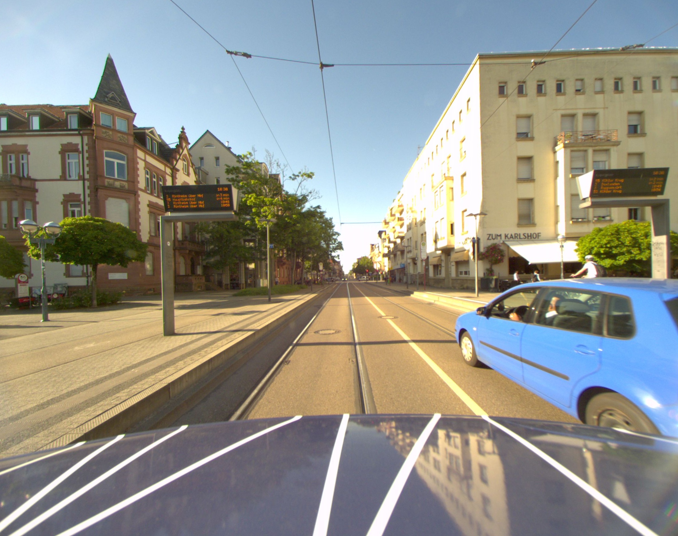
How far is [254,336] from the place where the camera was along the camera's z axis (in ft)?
20.8

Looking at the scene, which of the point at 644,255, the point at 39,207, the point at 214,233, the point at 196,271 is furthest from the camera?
the point at 196,271

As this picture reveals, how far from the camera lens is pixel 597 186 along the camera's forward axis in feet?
19.1

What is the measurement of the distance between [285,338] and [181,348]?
2.61 metres

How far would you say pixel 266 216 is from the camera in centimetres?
2090

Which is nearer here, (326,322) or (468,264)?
(326,322)

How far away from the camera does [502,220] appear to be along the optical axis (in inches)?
824

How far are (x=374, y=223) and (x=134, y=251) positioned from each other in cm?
1516

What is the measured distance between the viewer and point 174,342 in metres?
5.67

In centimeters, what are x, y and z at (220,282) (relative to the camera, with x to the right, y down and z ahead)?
(-1647, 210, 3823)

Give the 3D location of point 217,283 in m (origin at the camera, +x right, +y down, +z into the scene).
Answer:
(-16.91, 2.23, 37.97)

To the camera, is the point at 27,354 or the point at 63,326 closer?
the point at 27,354

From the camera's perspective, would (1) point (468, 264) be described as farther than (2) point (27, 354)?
Yes

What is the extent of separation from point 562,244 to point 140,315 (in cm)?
2758

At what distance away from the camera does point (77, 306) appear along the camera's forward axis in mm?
15736

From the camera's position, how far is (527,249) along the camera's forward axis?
19.5m

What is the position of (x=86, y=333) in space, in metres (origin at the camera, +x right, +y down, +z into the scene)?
(-7.95, 2.09, 8.67)

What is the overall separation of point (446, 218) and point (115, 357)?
1061 inches

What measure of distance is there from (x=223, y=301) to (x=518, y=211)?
75.9 ft

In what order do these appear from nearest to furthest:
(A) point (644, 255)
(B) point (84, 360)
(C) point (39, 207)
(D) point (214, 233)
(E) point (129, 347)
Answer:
(B) point (84, 360) → (E) point (129, 347) → (A) point (644, 255) → (C) point (39, 207) → (D) point (214, 233)

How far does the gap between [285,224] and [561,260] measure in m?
21.1

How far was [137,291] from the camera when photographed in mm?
24063

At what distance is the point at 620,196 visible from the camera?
5843 millimetres
